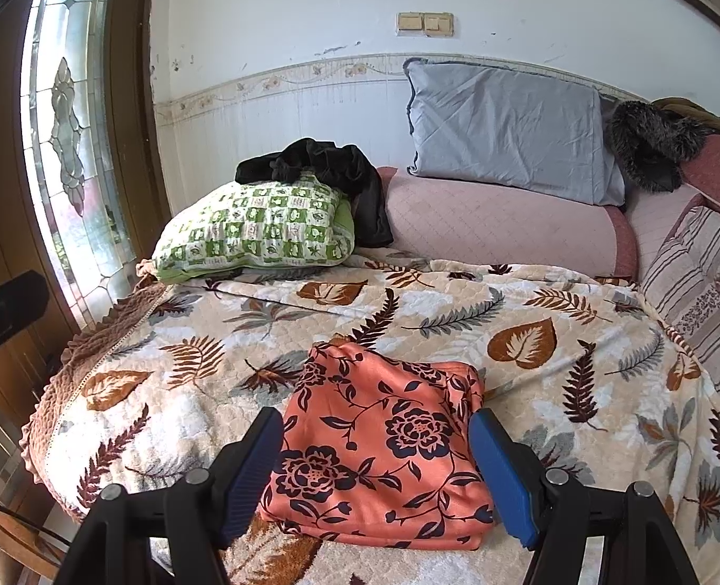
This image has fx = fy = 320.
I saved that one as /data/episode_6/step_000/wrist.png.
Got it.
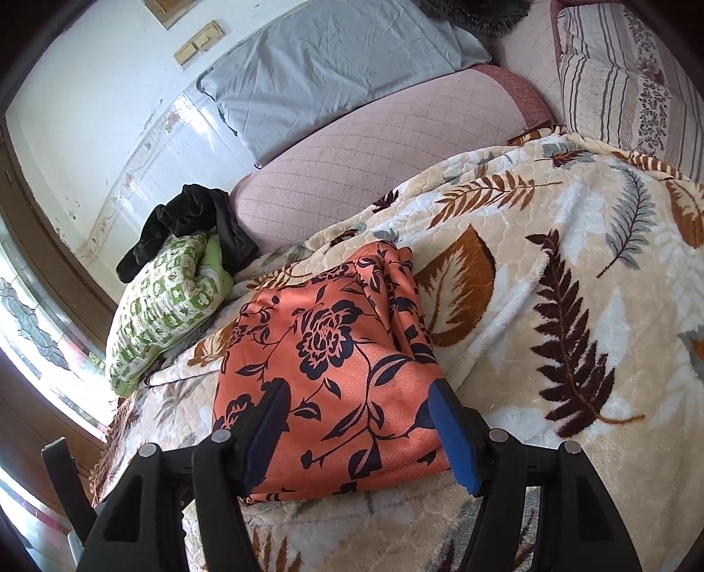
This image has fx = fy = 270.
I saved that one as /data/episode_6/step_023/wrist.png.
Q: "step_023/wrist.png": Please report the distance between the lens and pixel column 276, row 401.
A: About 9.9 centimetres.
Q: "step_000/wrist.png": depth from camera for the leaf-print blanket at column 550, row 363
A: About 48.2 centimetres.
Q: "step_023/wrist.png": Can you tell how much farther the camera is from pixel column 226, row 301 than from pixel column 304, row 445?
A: About 40.2 centimetres.
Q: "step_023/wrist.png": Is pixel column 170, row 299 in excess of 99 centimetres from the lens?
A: No.
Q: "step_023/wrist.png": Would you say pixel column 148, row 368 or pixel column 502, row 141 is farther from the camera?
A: Pixel column 148, row 368.
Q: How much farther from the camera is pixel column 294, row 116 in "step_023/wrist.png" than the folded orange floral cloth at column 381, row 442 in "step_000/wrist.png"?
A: 16.4 centimetres.
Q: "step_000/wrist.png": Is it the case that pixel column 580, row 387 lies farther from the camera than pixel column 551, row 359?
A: No.
